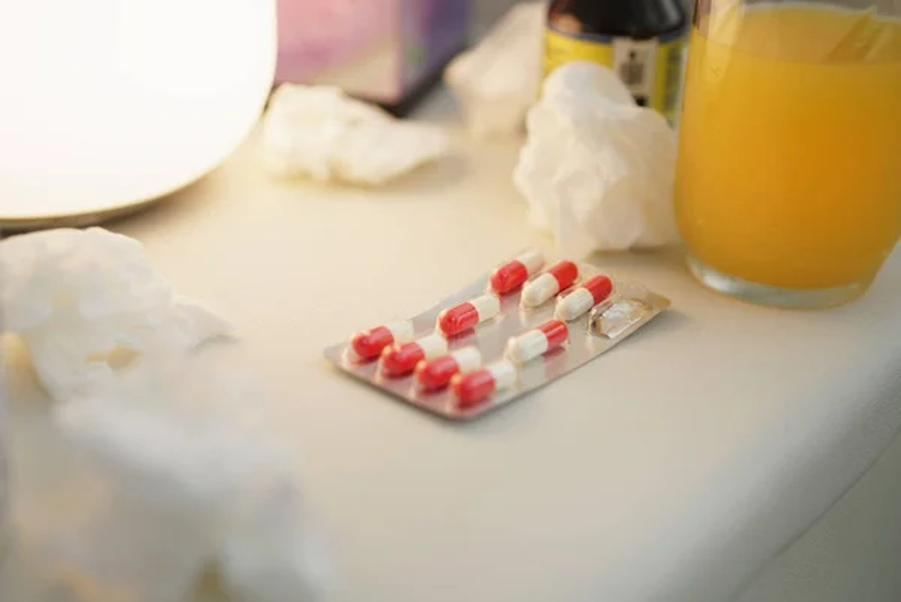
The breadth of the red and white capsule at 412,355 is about 0.7 cm.
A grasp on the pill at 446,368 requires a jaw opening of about 0.7 cm.
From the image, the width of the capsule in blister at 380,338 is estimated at 0.6 cm.
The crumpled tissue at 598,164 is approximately 5.9 cm in width.
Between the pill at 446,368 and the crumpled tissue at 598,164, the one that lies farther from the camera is the crumpled tissue.
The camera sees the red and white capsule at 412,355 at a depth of 45.7 cm.
